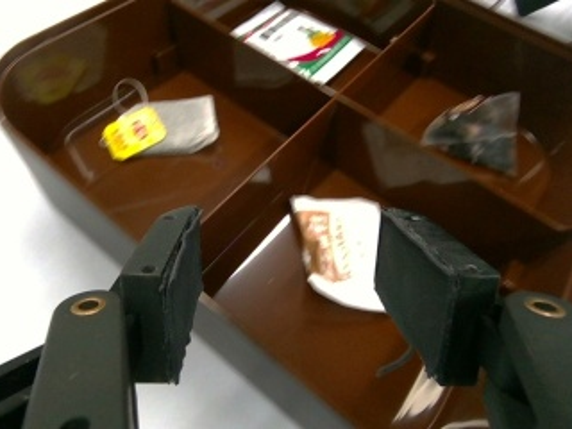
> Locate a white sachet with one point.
(342,249)
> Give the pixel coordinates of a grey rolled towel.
This photo doesn't show any grey rolled towel.
